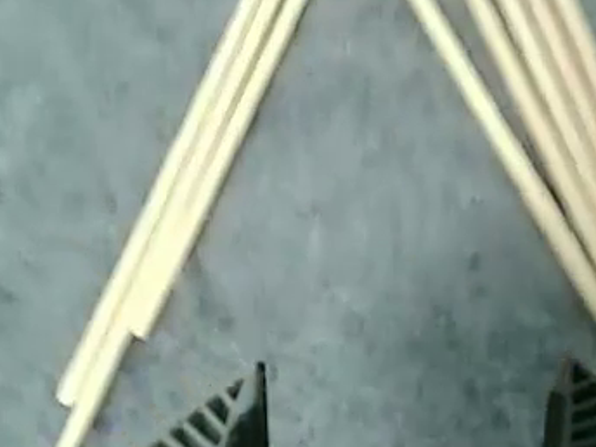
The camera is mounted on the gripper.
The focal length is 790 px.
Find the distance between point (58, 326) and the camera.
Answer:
206 mm
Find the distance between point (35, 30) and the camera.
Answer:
232 mm
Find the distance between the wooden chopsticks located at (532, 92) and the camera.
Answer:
210 mm
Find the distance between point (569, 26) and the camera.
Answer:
212 mm
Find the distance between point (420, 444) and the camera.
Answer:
188 mm
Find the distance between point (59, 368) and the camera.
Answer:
203 mm
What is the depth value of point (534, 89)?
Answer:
211 mm
